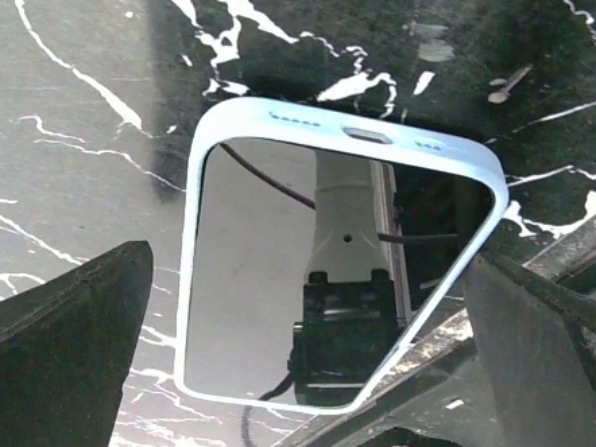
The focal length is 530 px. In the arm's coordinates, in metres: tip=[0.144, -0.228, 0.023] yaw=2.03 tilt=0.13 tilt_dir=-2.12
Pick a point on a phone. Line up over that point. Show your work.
Phone: at (336, 224)
Going straight down, the gripper lands at: (305, 255)
Error right in the picture ≈ 0.008 m
Error up in the picture ≈ 0.017 m
Picture right, in the arm's axes = (cos(yaw), sin(yaw)) = (cos(2.03), sin(2.03)) = (-0.443, 0.896)
Picture up, in the arm's axes = (-sin(yaw), cos(yaw)) = (-0.896, -0.443)
Move = error right * picture right + error up * picture up = 0.008 * (-0.443, 0.896) + 0.017 * (-0.896, -0.443) = (-0.019, 0.000) m
Goal = tip + move = (0.144, -0.228) + (-0.019, 0.000) = (0.125, -0.228) m
Length of the move = sqrt((-0.019)^2 + 0.000^2) = 0.019 m
Lined up already (within 0.02 m)? 0.019 < 0.02, so yes
